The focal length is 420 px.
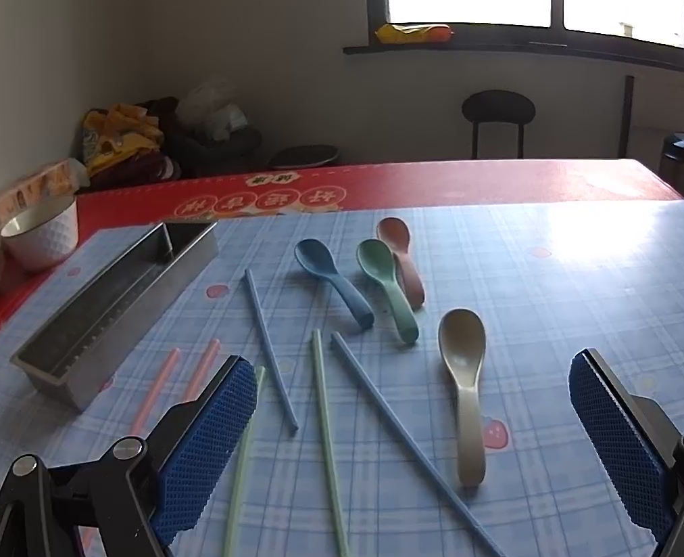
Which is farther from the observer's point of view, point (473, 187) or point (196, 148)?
point (196, 148)

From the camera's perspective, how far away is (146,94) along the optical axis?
52.65 inches

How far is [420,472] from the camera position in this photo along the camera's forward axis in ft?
0.758

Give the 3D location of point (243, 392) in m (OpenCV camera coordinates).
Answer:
(-0.027, 0.031, 0.108)

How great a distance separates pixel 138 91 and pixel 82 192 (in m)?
0.610

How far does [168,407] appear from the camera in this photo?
11.77 inches

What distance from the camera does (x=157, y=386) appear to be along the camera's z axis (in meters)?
0.314

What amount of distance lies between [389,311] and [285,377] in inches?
4.45

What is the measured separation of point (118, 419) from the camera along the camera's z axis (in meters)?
0.287

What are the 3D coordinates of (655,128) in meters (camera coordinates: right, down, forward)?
(1.203, -0.575, 1.209)

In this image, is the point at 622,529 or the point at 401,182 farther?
the point at 401,182

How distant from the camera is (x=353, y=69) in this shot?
4.182 feet

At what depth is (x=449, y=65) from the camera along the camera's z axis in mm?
1230

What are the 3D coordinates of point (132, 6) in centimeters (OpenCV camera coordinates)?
(-81.3, -94.4, 114.1)

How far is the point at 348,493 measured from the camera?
0.225 metres

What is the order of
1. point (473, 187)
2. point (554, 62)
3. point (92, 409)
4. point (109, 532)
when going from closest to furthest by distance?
point (109, 532) < point (92, 409) < point (473, 187) < point (554, 62)

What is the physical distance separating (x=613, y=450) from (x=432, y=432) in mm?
192

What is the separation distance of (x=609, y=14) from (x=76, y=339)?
73.00 inches

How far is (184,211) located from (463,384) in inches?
21.38

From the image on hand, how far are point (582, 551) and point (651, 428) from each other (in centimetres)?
16.6

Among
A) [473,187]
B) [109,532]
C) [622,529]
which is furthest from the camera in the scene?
[473,187]

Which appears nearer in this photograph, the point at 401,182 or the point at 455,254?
the point at 455,254

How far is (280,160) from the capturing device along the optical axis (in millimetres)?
1307
